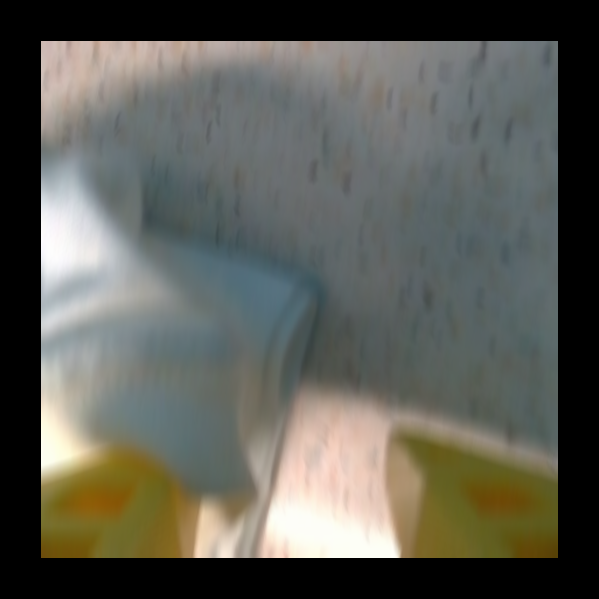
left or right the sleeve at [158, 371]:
Left.
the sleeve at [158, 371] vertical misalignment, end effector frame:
Up: 2.2 cm.
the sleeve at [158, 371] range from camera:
8.2 cm.
